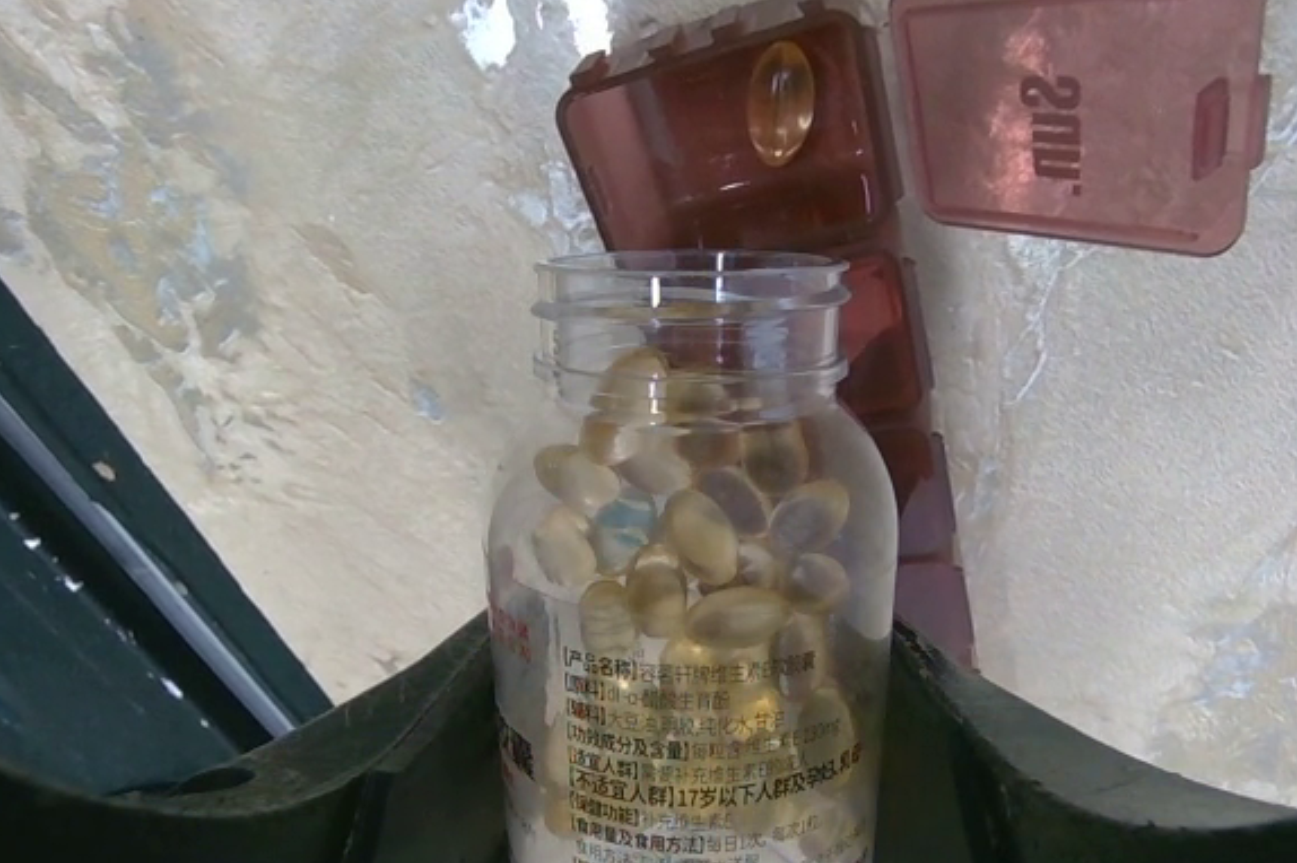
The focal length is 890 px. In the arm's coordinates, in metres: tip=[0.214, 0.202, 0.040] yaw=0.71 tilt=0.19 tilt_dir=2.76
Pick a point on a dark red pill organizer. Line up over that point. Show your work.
Dark red pill organizer: pixel (1083, 98)
Going straight down, the gripper lands at: (694, 613)
Gap right in the image ≈ 0.039 m
Gap up in the image ≈ 0.085 m
Image right, in the arm's axes = (cos(yaw), sin(yaw)) = (cos(0.71), sin(0.71)) = (0.758, 0.652)
Image up, in the arm's axes = (-sin(yaw), cos(yaw)) = (-0.652, 0.758)
Move = gap right * image right + gap up * image up = 0.039 * (0.758, 0.652) + 0.085 * (-0.652, 0.758) = (-0.026, 0.090) m
Goal = tip + move = (0.214, 0.202) + (-0.026, 0.090) = (0.188, 0.292) m
Distance to move = sqrt((-0.026)^2 + 0.090^2) = 0.094 m
Lined up already (within 0.02 m)? 0.094 >= 0.02, so no
